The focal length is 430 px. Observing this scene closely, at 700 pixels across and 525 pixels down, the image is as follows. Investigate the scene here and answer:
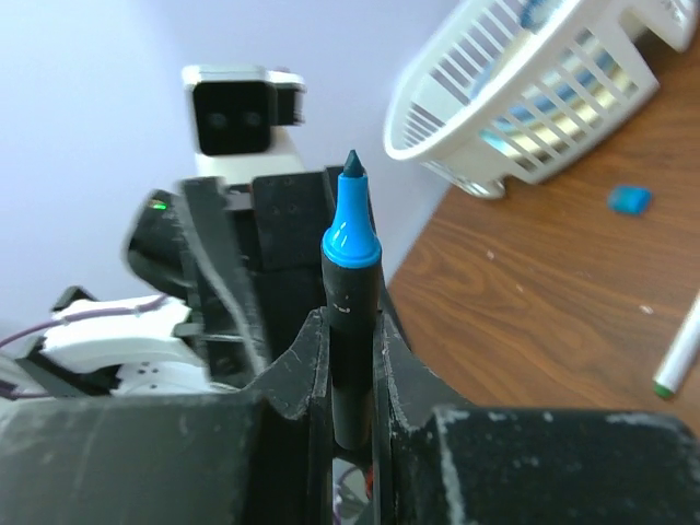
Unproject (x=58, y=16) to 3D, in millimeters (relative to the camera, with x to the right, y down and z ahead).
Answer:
(-405, -340, 574)

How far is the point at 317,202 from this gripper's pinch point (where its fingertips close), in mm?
94

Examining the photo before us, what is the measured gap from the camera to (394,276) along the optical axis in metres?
0.79

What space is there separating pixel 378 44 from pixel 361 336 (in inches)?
27.79

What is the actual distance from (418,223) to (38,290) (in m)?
0.64

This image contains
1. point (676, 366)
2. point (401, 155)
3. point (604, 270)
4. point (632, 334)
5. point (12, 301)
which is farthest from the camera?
point (12, 301)

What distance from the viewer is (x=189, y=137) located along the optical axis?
26.05 inches

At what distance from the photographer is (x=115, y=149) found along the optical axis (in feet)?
2.09

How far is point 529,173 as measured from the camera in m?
0.54

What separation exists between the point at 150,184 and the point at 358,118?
35.3 cm

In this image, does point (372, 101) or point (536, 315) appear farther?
point (372, 101)

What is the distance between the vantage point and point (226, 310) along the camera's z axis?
0.20 meters

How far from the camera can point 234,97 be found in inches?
8.30

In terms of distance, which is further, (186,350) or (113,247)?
(113,247)

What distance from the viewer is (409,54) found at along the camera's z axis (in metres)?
0.73

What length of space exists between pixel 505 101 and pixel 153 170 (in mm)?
515

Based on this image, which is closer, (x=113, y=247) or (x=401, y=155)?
(x=401, y=155)

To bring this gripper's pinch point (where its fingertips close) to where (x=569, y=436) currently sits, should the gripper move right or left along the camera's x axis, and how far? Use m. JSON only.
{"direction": "right", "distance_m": 0.017}

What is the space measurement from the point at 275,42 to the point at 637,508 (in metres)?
0.75

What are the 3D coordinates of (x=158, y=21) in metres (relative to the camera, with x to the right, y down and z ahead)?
(-0.288, -0.356, 0.611)

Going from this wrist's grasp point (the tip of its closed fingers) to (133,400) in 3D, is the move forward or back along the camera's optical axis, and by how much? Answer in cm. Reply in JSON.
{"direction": "back", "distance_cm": 11.5}

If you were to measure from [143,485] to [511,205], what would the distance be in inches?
24.18

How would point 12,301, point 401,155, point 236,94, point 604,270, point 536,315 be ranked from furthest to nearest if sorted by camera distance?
point 12,301 → point 401,155 → point 536,315 → point 604,270 → point 236,94

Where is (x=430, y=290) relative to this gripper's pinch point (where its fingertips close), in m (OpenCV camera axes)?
(0.111, 0.015, 0.512)

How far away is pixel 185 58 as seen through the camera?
2.079ft

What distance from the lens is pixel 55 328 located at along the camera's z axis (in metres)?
0.43

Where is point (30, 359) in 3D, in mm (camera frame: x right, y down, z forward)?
(-319, 87, 412)
